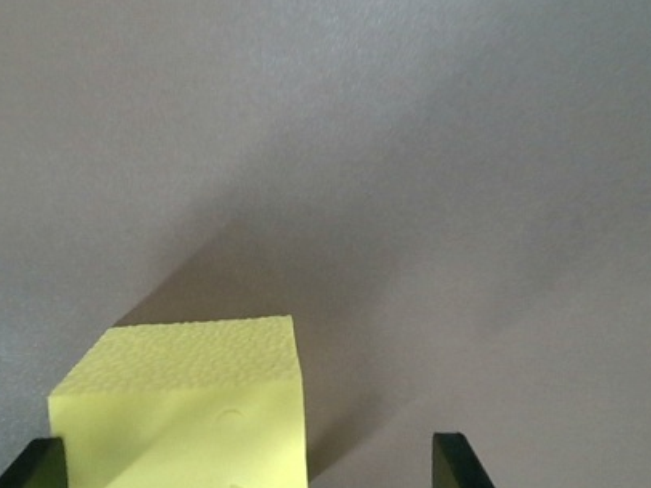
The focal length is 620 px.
**Question:** Say the depth of the yellow block near (188, 469). Tell me briefly.
**Answer:** The yellow block near (188, 469) sits 5.8 inches from the camera.

**Question:** What depth would a depth sensor at the camera report for the point at (31, 297)? Tell me briefly.
**Answer:** The depth of the point at (31, 297) is 7.8 inches.

**Question:** How far is the point at (406, 199) from where the picture was taken? Tell me briefly.
**Answer:** In camera coordinates, the point at (406, 199) has a depth of 8.2 inches.

